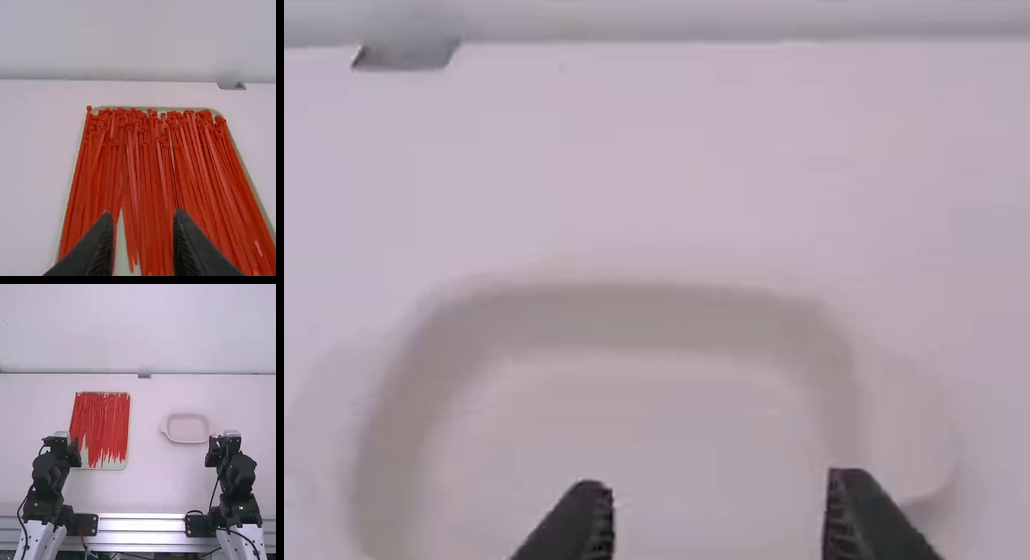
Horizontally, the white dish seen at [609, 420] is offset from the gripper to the left.
